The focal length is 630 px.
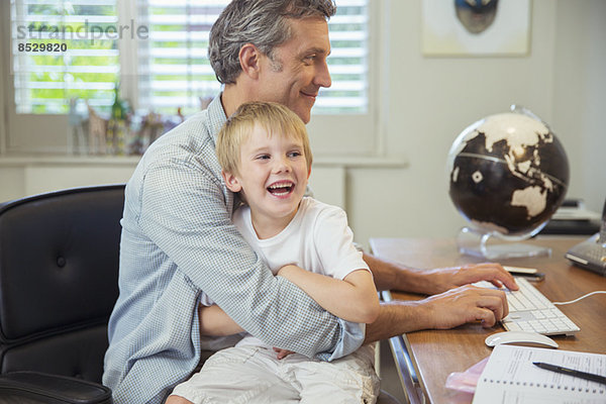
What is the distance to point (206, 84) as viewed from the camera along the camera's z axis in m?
3.52

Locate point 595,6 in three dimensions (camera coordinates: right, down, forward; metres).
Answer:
(1.57, -1.05, 3.40)

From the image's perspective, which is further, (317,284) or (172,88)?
(172,88)

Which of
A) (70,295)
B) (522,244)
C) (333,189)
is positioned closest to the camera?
(70,295)

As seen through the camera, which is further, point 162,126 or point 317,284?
point 162,126

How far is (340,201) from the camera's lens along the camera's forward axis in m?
3.41

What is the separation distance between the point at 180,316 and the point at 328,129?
237 cm

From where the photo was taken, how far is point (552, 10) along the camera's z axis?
10.9ft

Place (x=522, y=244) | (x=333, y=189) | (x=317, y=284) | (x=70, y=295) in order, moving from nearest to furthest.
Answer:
1. (x=317, y=284)
2. (x=70, y=295)
3. (x=522, y=244)
4. (x=333, y=189)

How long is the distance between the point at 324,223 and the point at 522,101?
248cm

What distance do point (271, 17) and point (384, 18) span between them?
6.83ft

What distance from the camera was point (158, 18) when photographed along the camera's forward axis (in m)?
3.49

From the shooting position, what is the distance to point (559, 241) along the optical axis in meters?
2.12

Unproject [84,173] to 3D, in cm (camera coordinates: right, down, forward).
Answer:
(-119, -16, 346)

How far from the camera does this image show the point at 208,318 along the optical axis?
4.11 feet

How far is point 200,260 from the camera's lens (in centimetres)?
120

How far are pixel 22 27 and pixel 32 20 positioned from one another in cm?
7

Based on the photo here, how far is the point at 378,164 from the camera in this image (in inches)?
135

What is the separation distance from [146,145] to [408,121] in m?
1.44

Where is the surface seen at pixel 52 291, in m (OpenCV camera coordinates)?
(-0.56, 0.20, 1.40)

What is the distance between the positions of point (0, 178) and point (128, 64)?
3.15ft

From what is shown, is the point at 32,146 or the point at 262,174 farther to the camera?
the point at 32,146

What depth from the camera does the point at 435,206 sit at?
3.49 meters
